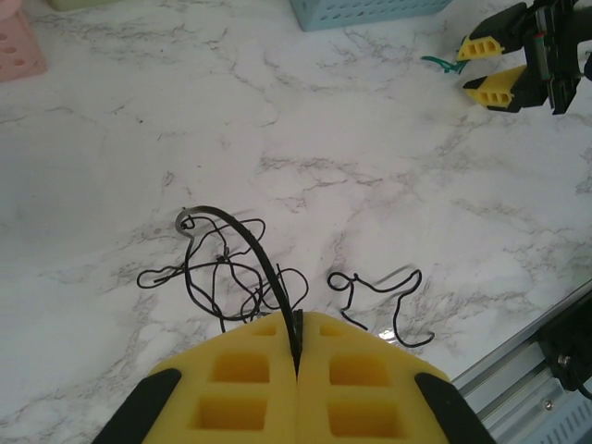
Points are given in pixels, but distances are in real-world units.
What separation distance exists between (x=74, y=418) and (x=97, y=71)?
0.266m

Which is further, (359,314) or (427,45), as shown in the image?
(427,45)

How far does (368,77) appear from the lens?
38.3 centimetres

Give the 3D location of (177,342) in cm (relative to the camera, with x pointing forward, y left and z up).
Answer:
(27.8, 9.1, -9.4)

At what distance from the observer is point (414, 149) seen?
1.261 feet

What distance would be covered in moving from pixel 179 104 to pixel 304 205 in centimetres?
14.1

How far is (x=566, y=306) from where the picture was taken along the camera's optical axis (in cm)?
41.4

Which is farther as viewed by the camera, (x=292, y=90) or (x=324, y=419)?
(x=292, y=90)

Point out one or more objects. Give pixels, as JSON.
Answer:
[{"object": "black cable", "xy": [242, 242]}]

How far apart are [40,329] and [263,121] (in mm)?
241

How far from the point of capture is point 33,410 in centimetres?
24.3

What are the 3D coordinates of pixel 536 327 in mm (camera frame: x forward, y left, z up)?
(393, -267, -117)

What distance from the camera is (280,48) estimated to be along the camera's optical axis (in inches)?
13.98

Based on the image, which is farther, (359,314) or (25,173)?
(359,314)

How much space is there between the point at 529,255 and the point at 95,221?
0.443 m

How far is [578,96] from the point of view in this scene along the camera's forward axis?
1.603 feet

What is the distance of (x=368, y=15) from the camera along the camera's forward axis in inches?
14.75

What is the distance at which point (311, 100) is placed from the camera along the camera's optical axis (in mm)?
355
